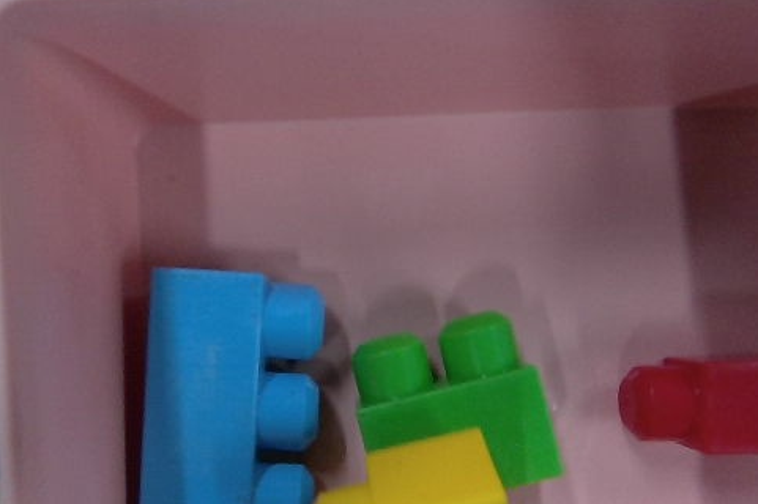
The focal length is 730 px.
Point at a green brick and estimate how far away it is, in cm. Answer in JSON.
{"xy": [494, 394], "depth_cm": 25.7}
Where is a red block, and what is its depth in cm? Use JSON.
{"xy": [709, 403], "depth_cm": 26.0}
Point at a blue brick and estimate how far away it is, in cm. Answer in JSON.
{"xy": [216, 407], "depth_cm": 26.0}
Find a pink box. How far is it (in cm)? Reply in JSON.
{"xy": [598, 151], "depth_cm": 29.8}
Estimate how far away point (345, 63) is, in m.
0.24
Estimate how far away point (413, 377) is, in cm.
26.3
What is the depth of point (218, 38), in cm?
21.7
